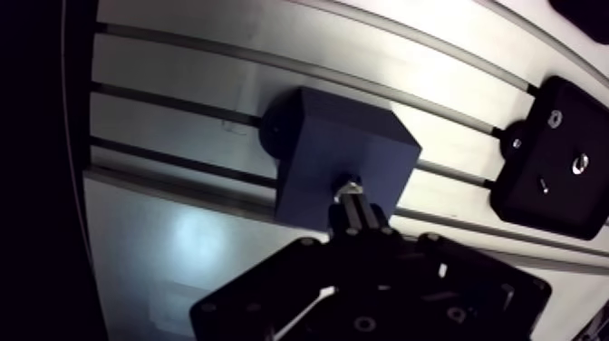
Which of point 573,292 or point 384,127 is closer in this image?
point 384,127

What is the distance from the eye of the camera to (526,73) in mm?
241

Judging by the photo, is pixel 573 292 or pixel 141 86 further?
pixel 573 292

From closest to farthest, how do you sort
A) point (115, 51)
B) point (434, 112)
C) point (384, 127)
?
point (384, 127) → point (115, 51) → point (434, 112)

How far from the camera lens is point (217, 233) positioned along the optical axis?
303 millimetres

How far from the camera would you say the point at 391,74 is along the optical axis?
247mm

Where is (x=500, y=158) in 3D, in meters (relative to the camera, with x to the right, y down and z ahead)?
(0.194, -0.015, 0.281)

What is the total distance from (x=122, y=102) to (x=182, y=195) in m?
0.094

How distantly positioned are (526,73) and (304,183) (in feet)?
0.713

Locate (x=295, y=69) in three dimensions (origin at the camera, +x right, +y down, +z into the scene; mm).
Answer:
(3, -78, 252)

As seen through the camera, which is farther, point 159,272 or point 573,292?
point 573,292

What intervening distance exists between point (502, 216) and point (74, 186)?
41.4 cm

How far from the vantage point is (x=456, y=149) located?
10.88 inches

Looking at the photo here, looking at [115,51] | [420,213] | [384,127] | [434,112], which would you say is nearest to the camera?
[384,127]

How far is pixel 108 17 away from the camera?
0.220 metres

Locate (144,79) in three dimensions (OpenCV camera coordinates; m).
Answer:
(-0.114, -0.074, 0.246)

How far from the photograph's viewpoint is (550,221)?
0.312m

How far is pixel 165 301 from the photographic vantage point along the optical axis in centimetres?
35.0

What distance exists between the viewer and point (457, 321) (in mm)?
77

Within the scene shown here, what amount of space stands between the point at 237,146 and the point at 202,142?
1.14 inches

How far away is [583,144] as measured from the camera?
270mm

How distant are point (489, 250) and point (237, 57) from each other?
1.062ft

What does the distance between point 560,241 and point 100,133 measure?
0.523 metres
